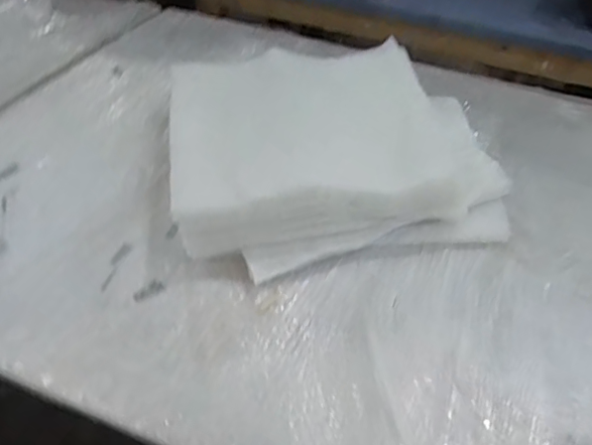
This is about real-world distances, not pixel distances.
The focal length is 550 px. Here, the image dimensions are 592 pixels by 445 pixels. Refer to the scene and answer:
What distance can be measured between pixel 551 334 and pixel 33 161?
106.3 centimetres

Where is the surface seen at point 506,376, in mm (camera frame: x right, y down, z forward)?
(316, 232, 816)

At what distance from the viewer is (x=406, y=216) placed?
0.994 meters

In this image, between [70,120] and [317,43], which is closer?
[70,120]

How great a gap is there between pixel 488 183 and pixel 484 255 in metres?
0.150

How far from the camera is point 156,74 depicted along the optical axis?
4.813 ft

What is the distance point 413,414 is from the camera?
0.779 metres

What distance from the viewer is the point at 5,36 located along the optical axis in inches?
63.41

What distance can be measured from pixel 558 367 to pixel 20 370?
2.688ft

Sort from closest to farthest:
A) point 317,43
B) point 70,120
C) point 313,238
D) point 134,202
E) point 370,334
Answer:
1. point 370,334
2. point 313,238
3. point 134,202
4. point 70,120
5. point 317,43

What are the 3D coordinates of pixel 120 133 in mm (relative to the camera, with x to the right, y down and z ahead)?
(-400, -203, 1293)

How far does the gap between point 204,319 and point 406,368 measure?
324mm

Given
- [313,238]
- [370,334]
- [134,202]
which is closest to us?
[370,334]

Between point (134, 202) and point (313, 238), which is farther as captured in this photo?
point (134, 202)

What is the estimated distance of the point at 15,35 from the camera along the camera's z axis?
1.608 meters

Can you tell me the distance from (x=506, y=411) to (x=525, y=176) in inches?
21.22

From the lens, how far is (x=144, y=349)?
2.834 feet

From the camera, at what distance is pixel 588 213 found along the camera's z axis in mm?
1046

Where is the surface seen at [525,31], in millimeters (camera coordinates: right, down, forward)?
(587, -490, 1387)

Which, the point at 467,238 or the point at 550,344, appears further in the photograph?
the point at 467,238

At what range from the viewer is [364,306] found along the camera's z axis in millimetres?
903

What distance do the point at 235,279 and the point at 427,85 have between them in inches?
33.99

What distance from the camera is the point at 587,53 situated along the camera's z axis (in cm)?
136.2
